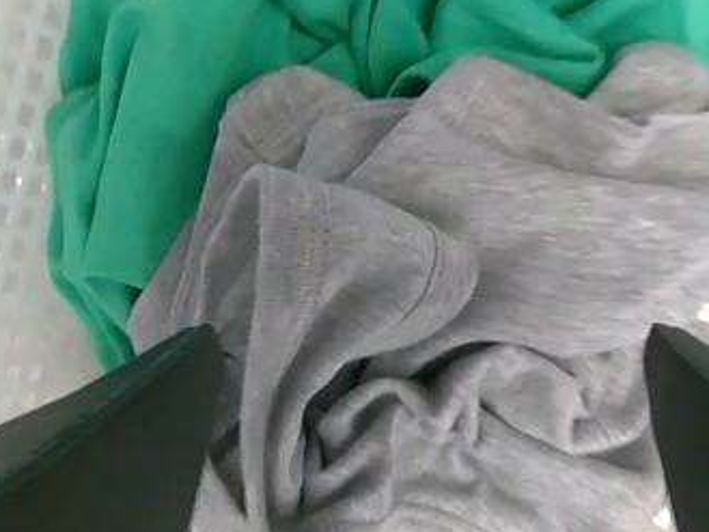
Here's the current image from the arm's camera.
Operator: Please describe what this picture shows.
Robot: The picture shows a close view of crumpled fabric lying on or against a pale surface, with parts of a gripper at the edges.
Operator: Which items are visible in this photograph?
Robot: A green fabric item, a grey fabric item, a pale perforated surface and two dark gripper fingers are visible.
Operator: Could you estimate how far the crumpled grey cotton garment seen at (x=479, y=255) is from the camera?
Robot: 19.8 cm
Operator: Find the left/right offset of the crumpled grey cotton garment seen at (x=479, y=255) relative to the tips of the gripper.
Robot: right 1.1 cm
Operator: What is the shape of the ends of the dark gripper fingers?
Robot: Blunt and rounded.
